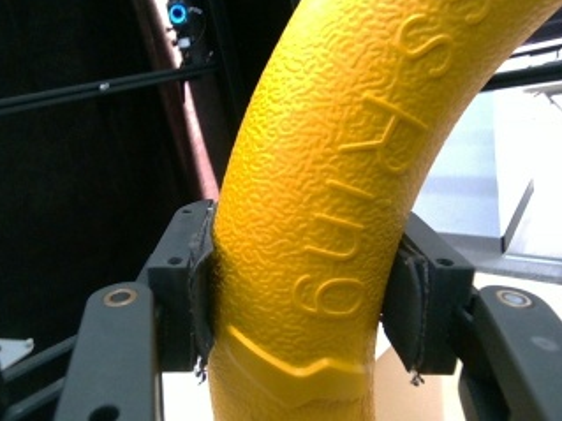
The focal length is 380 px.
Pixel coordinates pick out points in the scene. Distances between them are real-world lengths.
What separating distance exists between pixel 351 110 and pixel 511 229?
2.008 meters

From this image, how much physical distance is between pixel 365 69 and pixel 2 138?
1.272m

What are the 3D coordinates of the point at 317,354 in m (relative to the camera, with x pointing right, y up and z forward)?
(0.007, -0.028, 0.074)

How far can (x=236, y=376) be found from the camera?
79mm

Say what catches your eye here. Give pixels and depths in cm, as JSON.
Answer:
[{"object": "yellow foam tube", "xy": [310, 199], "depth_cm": 6.7}]

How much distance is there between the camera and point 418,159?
0.069m

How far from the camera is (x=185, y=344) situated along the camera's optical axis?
7.3 centimetres

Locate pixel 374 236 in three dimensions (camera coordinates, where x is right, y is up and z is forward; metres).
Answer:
(0.017, -0.005, 0.071)

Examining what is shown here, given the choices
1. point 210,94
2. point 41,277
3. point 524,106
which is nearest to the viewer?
point 41,277

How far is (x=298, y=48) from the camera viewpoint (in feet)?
0.218

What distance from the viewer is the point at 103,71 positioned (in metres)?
1.215

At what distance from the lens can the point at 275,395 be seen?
75 millimetres

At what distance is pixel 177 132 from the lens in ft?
4.849

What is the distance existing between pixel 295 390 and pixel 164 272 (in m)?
0.034

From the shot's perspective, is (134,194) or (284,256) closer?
(284,256)

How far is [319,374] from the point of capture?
0.074m

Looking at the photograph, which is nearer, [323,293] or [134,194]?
[323,293]
